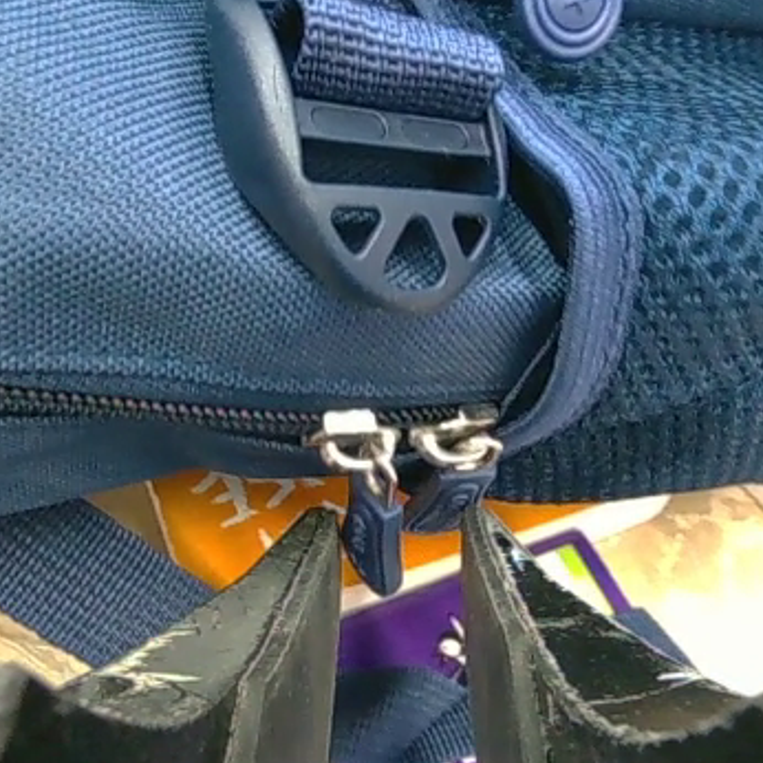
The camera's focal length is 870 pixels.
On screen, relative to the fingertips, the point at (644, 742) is lower.
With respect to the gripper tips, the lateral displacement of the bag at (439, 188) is 0.2 in right.
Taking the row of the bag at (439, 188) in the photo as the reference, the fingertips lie below it.
